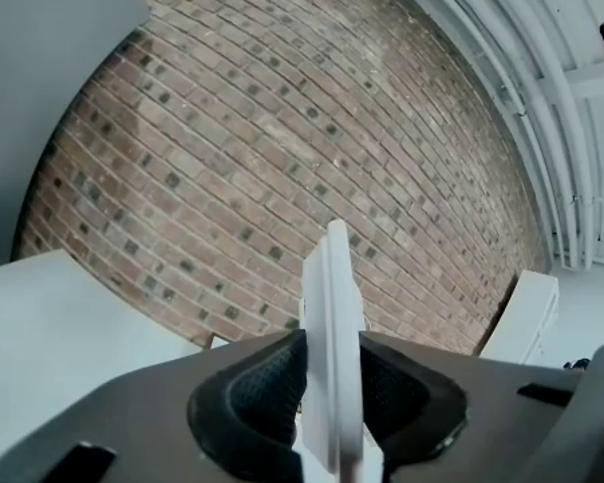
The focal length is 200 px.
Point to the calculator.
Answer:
(330,291)

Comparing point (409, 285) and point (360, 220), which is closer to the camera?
point (360, 220)

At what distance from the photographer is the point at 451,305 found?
2.777 ft

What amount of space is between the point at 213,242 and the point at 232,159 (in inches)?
9.56

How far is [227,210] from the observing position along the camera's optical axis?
22.11 inches

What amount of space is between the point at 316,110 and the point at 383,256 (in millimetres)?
551

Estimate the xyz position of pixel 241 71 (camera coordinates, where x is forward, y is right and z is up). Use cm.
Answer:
(49.4, -19.5, 51.1)

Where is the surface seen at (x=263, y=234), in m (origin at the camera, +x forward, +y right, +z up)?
(0.595, -0.115, 0.019)

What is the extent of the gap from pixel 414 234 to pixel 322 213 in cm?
39.3

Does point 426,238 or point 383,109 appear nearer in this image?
point 383,109

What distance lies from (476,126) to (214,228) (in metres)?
1.260

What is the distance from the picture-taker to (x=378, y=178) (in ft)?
2.111

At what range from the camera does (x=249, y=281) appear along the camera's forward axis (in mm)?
609

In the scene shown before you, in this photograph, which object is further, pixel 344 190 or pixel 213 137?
pixel 344 190

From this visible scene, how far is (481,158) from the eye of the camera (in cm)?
75.1

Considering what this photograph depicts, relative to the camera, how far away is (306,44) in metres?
0.510

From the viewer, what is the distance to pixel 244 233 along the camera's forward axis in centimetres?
58.3

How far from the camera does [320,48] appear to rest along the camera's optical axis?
0.522m
